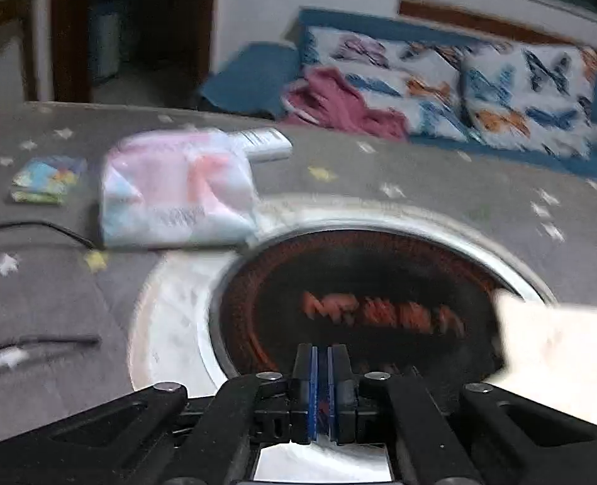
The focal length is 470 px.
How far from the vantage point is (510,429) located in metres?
0.070

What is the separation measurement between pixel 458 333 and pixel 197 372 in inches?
6.79

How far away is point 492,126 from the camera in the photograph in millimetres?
1651

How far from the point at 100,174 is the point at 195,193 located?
0.535 feet

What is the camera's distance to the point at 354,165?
0.506m

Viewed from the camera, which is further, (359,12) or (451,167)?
(359,12)

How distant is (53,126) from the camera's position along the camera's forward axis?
0.537 metres

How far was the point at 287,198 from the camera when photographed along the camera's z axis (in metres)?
0.430

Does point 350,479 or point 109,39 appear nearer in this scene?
point 350,479

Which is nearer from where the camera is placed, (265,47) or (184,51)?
(265,47)

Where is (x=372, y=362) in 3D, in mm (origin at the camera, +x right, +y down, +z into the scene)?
(44, 72, 274)

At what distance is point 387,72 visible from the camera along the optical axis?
1637 mm

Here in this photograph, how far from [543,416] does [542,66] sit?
6.382 feet

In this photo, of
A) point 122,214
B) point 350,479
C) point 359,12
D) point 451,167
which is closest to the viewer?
point 350,479

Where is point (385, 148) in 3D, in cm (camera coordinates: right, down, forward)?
(10.5, -11.5, 55.9)

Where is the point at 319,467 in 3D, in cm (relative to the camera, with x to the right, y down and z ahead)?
(0.9, 11.0, 21.0)

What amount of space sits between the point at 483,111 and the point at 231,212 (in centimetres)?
161.2

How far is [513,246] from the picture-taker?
15.58 inches

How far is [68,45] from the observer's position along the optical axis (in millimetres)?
1986

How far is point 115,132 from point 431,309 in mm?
421

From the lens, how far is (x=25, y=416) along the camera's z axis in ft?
0.673

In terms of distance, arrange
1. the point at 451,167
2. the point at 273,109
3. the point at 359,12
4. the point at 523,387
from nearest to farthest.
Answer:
the point at 523,387, the point at 451,167, the point at 273,109, the point at 359,12
